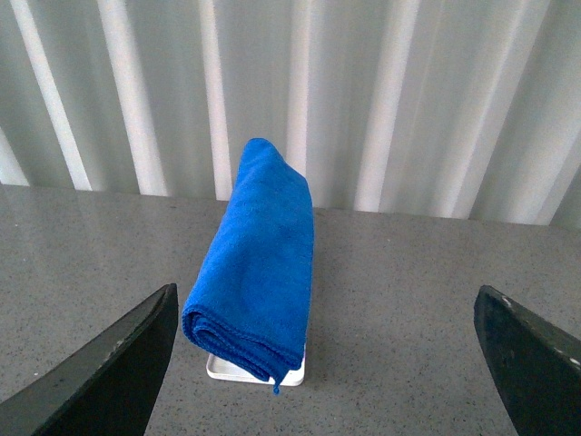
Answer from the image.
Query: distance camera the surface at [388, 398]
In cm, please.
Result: Estimated at 37.9 centimeters.
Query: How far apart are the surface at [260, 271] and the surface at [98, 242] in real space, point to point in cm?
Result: My estimate is 38.7 centimeters.
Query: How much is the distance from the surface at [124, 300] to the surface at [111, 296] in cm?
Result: It comes to 2.1 centimeters.
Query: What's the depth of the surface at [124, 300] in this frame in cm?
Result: Somewhere near 48.2 centimeters.
